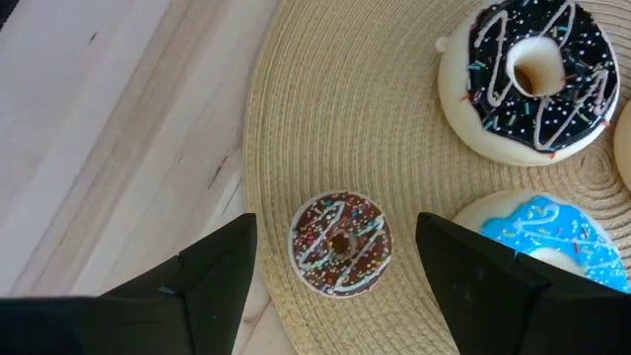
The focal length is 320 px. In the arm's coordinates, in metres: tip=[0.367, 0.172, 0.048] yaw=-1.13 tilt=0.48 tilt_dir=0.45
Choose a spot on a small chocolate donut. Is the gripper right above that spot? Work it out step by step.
Small chocolate donut: pixel (339, 245)
Going straight down, the gripper lands at: (338, 227)
Gap right in the image ≈ 0.001 m
Gap up in the image ≈ -0.008 m
Image right, in the arm's axes = (cos(yaw), sin(yaw)) = (cos(-1.13), sin(-1.13)) = (0.427, -0.904)
Image up, in the arm's axes = (-sin(yaw), cos(yaw)) = (0.904, 0.427)
Move = gap right · image right + gap up · image up = 0.001 · (0.427, -0.904) + (-0.008) · (0.904, 0.427) = (-0.007, -0.004) m
Goal = tip + move = (0.367, 0.172) + (-0.007, -0.004) = (0.360, 0.168) m
Distance to move = √((-0.007)² + (-0.004)²) = 0.008 m
Lined up (within 0.02 m)? 0.008 < 0.02, so yes
